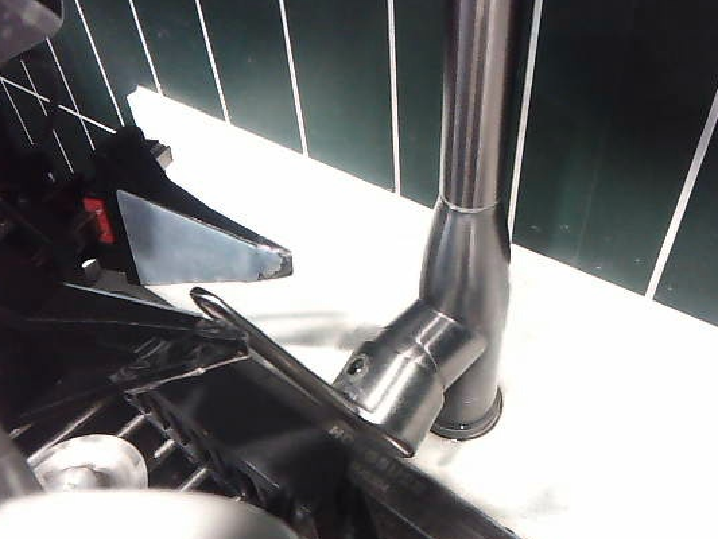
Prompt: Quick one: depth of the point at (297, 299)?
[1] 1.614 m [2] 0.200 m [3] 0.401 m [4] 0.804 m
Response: [3]

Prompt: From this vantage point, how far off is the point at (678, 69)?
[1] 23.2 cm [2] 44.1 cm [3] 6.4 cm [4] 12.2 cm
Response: [1]

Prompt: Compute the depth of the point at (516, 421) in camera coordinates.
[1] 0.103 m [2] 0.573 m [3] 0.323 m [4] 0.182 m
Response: [3]

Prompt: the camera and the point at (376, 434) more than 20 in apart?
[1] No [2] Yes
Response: [1]

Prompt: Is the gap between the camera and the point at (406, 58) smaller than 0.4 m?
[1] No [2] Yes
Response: [2]

